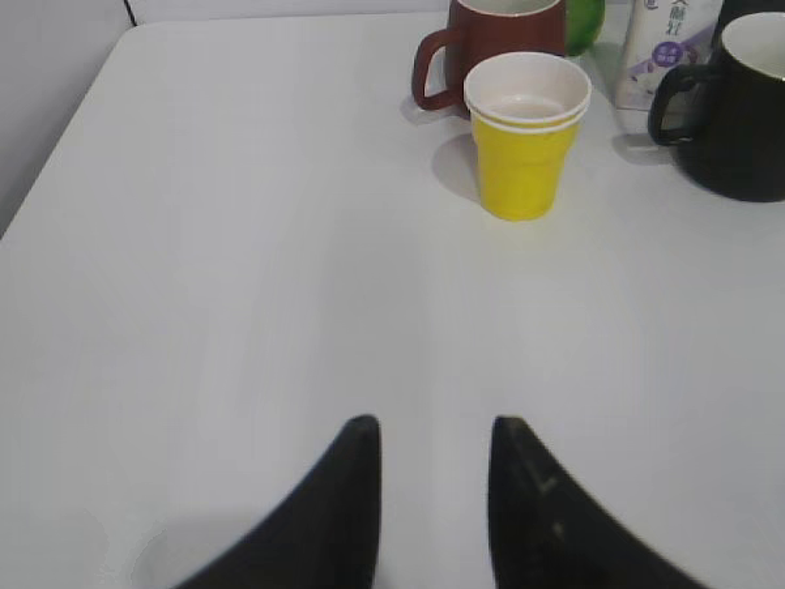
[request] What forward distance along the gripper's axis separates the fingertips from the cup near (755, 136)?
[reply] 0.291 m
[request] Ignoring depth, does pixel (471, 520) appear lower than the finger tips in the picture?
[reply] yes
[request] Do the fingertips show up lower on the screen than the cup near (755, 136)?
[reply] yes
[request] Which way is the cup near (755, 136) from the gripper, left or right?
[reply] right
